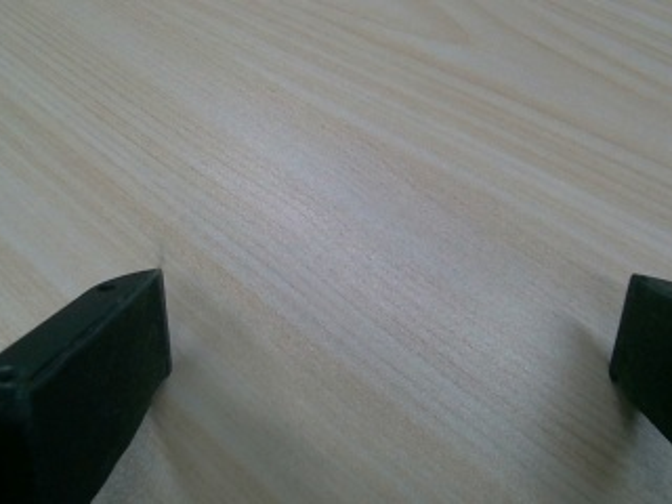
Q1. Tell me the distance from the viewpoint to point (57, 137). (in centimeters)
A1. 12.7 centimetres.

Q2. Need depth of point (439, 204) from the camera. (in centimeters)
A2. 11.6 centimetres.

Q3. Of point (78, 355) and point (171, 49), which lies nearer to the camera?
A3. Point (78, 355).

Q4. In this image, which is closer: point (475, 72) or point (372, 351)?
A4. Point (372, 351).

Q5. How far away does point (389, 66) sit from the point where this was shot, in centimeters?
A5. 13.8 centimetres.

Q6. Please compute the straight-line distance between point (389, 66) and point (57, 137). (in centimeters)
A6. 9.7 centimetres.

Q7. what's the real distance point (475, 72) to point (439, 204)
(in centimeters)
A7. 5.0 centimetres.

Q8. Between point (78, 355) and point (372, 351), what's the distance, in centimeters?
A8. 5.8 centimetres.

